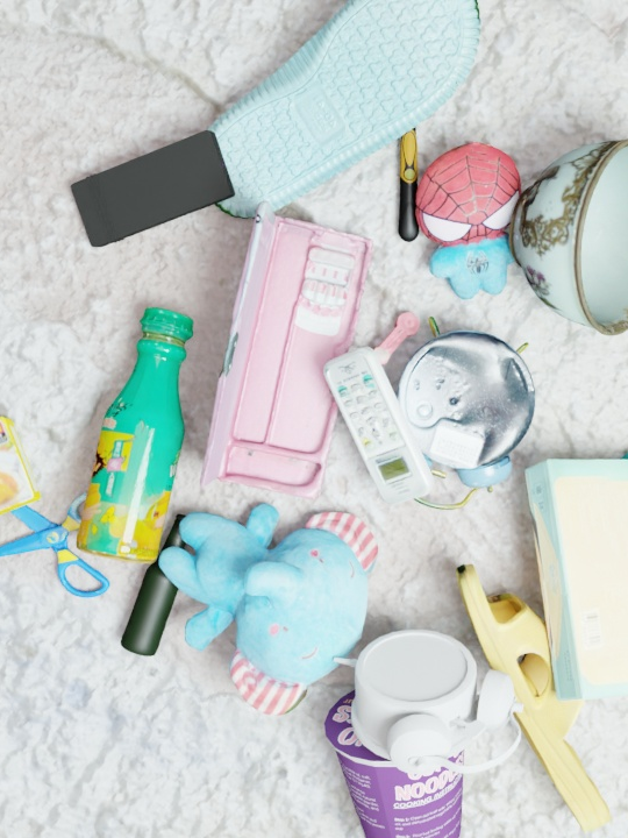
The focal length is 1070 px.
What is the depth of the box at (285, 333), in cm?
87.6
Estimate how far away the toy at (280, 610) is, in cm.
88.8
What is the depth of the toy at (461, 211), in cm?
90.9
